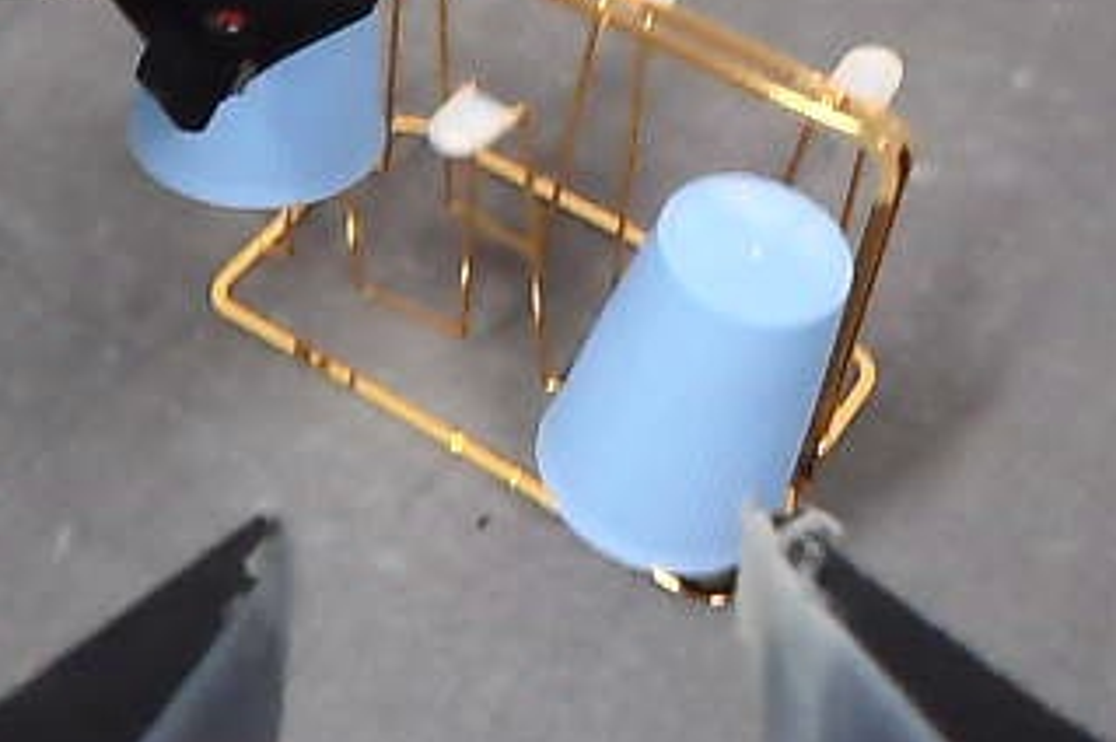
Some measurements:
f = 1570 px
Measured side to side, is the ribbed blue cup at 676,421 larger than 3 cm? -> yes
